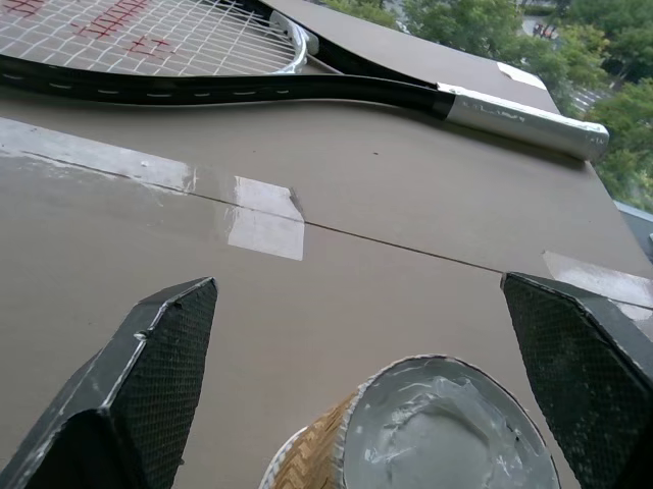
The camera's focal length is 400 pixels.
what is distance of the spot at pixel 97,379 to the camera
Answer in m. 0.061
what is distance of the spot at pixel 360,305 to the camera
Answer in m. 0.207
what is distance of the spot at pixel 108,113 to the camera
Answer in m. 0.259
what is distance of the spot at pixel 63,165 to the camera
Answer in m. 0.219
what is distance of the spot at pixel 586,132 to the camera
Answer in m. 0.376
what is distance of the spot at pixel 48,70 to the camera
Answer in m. 0.240
